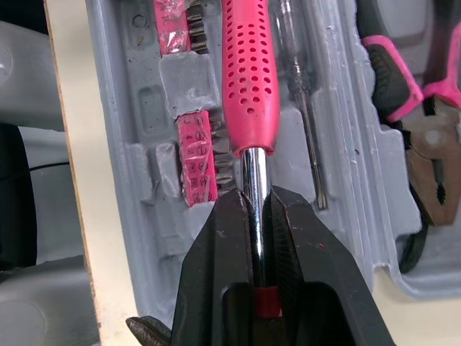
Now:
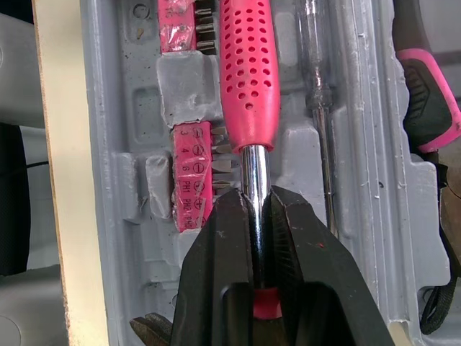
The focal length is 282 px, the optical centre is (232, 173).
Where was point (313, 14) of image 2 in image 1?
[288, 12]
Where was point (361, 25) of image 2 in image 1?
[328, 19]
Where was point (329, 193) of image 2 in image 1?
[315, 163]
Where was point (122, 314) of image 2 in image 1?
[146, 282]
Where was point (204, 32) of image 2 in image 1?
[197, 35]
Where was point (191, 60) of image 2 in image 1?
[187, 59]
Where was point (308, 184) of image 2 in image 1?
[296, 156]
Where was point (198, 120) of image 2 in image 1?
[198, 110]
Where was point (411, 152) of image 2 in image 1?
[381, 123]
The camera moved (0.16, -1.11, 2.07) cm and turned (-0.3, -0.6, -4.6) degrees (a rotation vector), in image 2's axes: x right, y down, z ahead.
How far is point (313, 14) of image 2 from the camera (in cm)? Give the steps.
Match in image 1: (288, 12)
Lens distortion: small
Corrected for the turn = (288, 12) rotated by (0.3, 0.6, 4.6) degrees = (304, 15)
Disparity in x = 304 - 313 = -9 px, too small to triangulate
Depth ≈ 12.2 cm
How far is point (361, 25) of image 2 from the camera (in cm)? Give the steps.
Match in image 1: (328, 19)
Lens distortion: small
Corrected for the turn = (328, 19) rotated by (0.3, 0.6, 4.6) degrees = (344, 25)
Disparity in x = 344 - 361 = -17 px
Pixels from centre = 344 - 232 = 112 px
Depth = (focal length * move right - pixels from centre * move ahead) / disparity = (282 * 0.16 - 112 * 2.07) / (-17) = (45.12 - 231.84) / (-17) = -186.72 / (-17) = 11.0 cm
